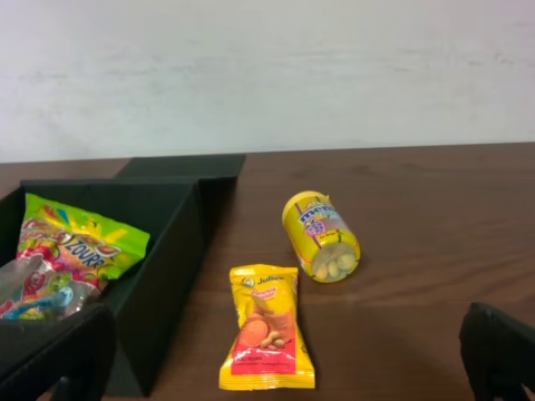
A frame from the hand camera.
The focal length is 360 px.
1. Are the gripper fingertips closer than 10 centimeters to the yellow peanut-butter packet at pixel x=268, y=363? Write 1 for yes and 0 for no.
0
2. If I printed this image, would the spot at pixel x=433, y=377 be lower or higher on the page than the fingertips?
lower
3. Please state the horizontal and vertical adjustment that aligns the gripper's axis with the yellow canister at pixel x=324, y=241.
3.4 centimeters right and 9.1 centimeters down
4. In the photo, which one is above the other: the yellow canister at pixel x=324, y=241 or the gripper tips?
the yellow canister at pixel x=324, y=241
